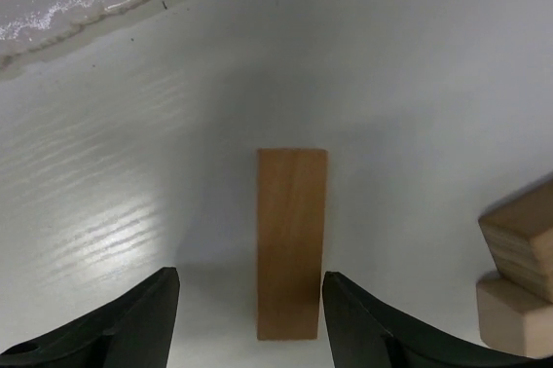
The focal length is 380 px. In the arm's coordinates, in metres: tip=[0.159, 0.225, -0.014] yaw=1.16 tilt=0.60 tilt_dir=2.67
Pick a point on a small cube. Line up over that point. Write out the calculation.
Small cube: at (517, 320)
Spot straight below the gripper: (245, 276)
Offset right in the image: about 0.101 m
Offset up in the image: about -0.011 m
Image right, in the arm's axes = (cos(yaw), sin(yaw)) = (cos(1.16), sin(1.16)) = (0.399, 0.917)
Image up, in the arm's axes = (-sin(yaw), cos(yaw)) = (-0.917, 0.399)
Move = offset right * image right + offset up * image up = 0.101 * (0.399, 0.917) + (-0.011) * (-0.917, 0.399) = (0.050, 0.088) m
Target = tip + move = (0.159, 0.225) + (0.050, 0.088) = (0.209, 0.313) m
Distance to move = sqrt(0.050^2 + 0.088^2) = 0.101 m
Already lined up (within 0.02 m)? 0.101 >= 0.02, so no
